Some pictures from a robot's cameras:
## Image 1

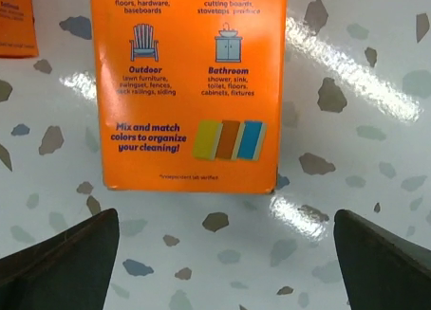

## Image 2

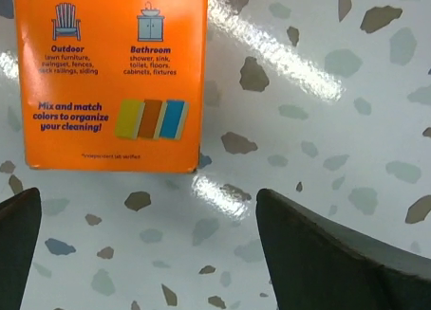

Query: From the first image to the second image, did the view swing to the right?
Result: Yes.
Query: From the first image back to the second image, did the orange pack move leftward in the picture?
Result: Yes.
